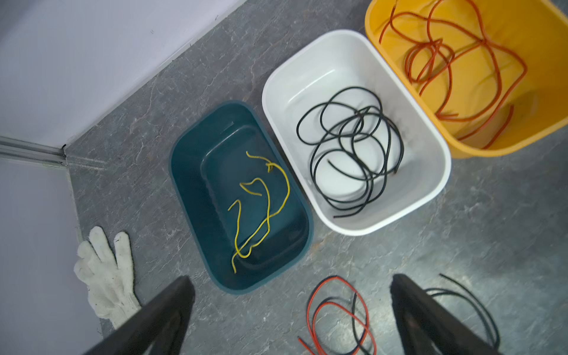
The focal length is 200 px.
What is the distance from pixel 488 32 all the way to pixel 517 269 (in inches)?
11.64

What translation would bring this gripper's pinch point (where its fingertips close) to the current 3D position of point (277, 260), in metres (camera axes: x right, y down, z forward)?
(-0.015, 0.071, 0.210)

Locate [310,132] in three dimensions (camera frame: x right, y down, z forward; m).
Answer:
(0.038, -0.064, 0.330)

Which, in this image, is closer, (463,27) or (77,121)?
(463,27)

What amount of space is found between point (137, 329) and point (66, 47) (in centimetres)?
53.9

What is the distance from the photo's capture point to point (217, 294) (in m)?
0.337

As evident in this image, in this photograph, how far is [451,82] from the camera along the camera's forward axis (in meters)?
0.282

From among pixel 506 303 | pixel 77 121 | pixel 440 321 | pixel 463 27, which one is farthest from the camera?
pixel 77 121

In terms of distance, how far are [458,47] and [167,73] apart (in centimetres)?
53.7

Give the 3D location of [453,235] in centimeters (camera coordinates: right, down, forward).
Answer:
(21.9, 7.5, 26.4)

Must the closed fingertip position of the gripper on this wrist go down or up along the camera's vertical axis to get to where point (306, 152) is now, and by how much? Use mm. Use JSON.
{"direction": "up", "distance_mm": 85}

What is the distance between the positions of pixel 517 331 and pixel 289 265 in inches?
10.91

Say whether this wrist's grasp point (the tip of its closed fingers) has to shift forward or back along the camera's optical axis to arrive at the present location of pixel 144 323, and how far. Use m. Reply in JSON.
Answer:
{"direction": "back", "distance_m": 0.028}

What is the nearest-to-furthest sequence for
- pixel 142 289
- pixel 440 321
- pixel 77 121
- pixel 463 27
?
1. pixel 440 321
2. pixel 463 27
3. pixel 142 289
4. pixel 77 121

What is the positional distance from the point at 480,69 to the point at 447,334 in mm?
361

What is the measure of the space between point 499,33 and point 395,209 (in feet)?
0.880

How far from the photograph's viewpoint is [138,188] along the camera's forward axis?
0.414m

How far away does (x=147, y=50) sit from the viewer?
16.94 inches

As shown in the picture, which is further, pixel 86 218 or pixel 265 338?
pixel 86 218

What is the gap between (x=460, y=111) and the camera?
0.917 feet

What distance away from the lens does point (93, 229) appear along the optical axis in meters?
0.424

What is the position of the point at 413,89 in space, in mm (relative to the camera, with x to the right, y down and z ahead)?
(150, -95, 240)

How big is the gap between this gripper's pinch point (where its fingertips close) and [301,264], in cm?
23.0

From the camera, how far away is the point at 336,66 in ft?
1.061

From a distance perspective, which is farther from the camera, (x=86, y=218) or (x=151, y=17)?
(x=86, y=218)

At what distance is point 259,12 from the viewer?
1.305 feet

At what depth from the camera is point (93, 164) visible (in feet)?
1.506
